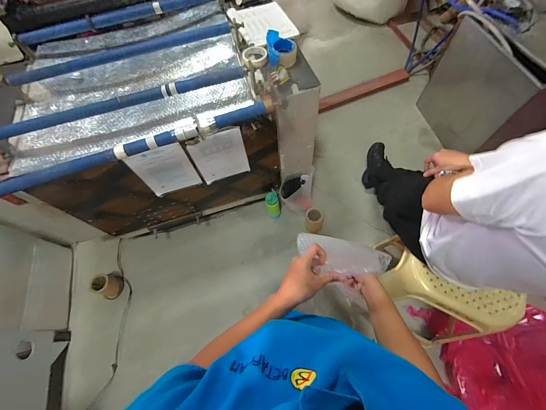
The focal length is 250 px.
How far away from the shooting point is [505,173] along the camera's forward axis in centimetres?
37.6

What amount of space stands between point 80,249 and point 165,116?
1.175 metres

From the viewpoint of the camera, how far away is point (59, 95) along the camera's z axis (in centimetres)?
97.3

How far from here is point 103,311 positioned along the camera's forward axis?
1.337 meters

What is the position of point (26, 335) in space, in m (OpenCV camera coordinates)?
(-1.110, 0.584, 1.115)

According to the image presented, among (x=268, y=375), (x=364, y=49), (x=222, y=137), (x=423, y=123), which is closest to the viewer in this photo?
(x=268, y=375)

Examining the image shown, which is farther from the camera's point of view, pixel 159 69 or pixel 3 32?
pixel 3 32

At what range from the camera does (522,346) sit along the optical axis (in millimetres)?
1086

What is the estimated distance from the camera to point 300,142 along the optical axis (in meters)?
1.132

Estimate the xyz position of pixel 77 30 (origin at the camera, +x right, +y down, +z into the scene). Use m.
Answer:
(-0.875, -0.781, 1.108)

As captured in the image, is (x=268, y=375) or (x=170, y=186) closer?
(x=268, y=375)

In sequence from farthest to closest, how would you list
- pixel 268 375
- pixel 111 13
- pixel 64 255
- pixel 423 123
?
pixel 423 123 → pixel 64 255 → pixel 111 13 → pixel 268 375

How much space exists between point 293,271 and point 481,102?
5.201 feet

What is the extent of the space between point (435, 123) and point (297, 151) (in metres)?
1.155

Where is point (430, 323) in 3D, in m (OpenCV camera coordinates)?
(0.768, 0.579, 1.208)

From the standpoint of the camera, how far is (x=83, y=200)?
1070 millimetres

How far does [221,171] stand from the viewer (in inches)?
43.02

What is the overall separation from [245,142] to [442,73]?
1421mm

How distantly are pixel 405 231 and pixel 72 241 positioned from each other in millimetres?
1767

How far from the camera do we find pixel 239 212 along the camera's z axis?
1.487 meters

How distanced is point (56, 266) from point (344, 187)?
5.667 feet

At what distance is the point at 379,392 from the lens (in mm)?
232
